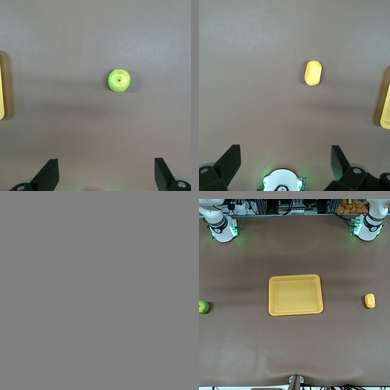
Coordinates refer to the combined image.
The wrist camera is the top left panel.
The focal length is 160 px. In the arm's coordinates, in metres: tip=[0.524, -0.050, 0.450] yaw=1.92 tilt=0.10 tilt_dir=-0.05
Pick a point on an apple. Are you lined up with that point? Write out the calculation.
Apple: at (118, 80)
Spot straight below the gripper: (117, 93)
Error right in the picture ≈ 0.005 m
Error up in the picture ≈ 0.051 m
Picture right, in the arm's axes = (cos(yaw), sin(yaw)) = (cos(1.92), sin(1.92)) = (-0.342, 0.940)
Picture up, in the arm's axes = (-sin(yaw), cos(yaw)) = (-0.940, -0.342)
Move = error right × picture right + error up × picture up = 0.005 × (-0.342, 0.940) + 0.051 × (-0.940, -0.342) = (-0.050, -0.013) m
Target = tip + move = (0.524, -0.050) + (-0.050, -0.013) = (0.474, -0.063) m
Length of the move = √((-0.050)² + (-0.013)²) = 0.052 m
Lined up (within 0.02 m)? 0.052 ≥ 0.02, so no
